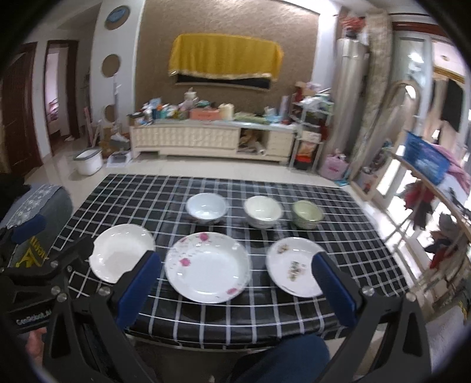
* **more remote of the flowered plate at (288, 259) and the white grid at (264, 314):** flowered plate
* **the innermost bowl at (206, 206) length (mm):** 120
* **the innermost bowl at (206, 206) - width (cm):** 8.4
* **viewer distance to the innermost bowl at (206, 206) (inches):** 21.4
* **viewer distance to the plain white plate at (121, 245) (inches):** 15.6
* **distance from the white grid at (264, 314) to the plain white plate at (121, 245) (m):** 0.388
